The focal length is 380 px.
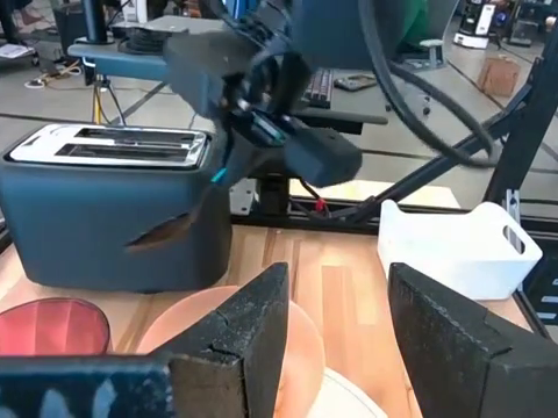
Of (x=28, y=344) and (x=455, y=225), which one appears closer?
(x=28, y=344)

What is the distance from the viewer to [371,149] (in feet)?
9.892

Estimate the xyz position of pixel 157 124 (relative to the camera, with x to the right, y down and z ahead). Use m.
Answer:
(-0.973, -0.680, 3.114)

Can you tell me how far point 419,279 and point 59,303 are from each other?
0.909ft

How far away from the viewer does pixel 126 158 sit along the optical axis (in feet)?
1.417

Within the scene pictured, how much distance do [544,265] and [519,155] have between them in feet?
0.806

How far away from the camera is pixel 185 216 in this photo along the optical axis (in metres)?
0.432

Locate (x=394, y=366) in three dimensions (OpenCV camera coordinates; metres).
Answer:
(0.134, 0.182, 0.422)

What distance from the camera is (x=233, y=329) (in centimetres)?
6.7

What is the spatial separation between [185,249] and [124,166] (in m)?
0.115

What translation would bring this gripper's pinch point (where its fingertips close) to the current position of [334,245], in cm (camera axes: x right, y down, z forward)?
(7.1, 3.9, 49.0)

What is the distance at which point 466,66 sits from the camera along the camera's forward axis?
14.729 feet

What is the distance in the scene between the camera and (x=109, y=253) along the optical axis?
1.491ft

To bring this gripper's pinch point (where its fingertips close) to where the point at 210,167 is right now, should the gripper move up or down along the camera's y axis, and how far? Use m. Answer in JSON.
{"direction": "up", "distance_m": 0.067}

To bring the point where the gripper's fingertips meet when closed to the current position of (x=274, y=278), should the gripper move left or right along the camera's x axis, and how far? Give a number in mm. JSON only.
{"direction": "left", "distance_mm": 19}

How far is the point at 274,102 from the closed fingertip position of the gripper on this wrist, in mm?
187

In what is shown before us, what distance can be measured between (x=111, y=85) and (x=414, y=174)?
0.883 meters

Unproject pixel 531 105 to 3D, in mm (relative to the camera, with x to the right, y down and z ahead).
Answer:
(374, -154, 527)

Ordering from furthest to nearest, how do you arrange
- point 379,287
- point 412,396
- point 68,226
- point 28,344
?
point 379,287, point 68,226, point 412,396, point 28,344

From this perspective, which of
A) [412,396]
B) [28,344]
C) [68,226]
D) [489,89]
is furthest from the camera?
[489,89]

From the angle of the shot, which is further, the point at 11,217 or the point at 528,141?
the point at 528,141

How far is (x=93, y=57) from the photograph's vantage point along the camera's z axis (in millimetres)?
938

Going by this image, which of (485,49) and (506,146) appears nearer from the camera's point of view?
(506,146)

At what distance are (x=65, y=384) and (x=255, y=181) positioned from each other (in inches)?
25.72

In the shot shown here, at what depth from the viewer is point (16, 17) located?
13.545ft

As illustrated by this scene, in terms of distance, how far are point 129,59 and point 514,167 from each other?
2.837 feet

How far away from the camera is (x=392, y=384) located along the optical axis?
0.403m
